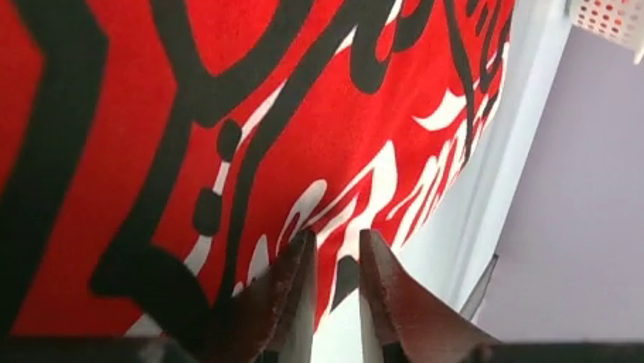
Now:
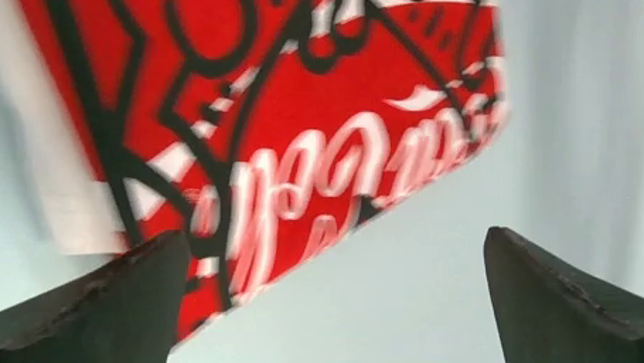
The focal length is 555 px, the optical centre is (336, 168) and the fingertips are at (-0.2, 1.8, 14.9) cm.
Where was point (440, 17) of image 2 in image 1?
out of view
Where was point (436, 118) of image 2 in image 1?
[453, 137]
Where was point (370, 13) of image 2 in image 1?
out of view
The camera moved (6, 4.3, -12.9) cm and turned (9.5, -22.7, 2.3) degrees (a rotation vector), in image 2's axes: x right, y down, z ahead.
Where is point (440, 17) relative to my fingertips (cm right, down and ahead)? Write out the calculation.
In image 1: out of view, so can't triangulate
Depth by eye ≈ 28.5 cm
Right of the camera = (x − centre x) × depth / focal length = (440 − 336) × 28.5 / 555 = 5.3 cm
Down from the camera = (y − centre y) × depth / focal length = (17 − 168) × 28.5 / 555 = -7.8 cm
From the fingertips = (right, down, depth) − fingertips = (5.3, -7.8, 28.5) − (-0.2, 1.8, 14.9) = (5.5, -9.6, 13.6) cm
Between the fingers? no
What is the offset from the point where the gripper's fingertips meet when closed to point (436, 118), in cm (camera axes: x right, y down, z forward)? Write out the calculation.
In image 1: (453, 137)
Lens distortion: small
Without the rotation = (453, 137) rotated by (-9.5, 22.7, -2.3) degrees = (721, 223)
Disparity in x = 721 − 436 = 285 px
Pixels from centre = 721 − 336 = 385 px
Depth = (focal length × move right − pixels from centre × move ahead) / disparity = (555 × 6 − 385 × (-12.9)) / 285 = (3330 − (-4966.5)) / 285 = 8296.5 / 285 = 29.1 cm
Right of the camera = (x − centre x) × depth / focal length = (436 − 336) × 29.1 / 555 = 5.2 cm
Down from the camera = (y − centre y) × depth / focal length = (118 − 168) × 29.1 / 555 = -2.6 cm
From the fingertips = (right, down, depth) − fingertips = (5.2, -2.6, 29.1) − (-0.2, 1.8, 14.9) = (5.4, -4.4, 14.2) cm
Between the fingers? no
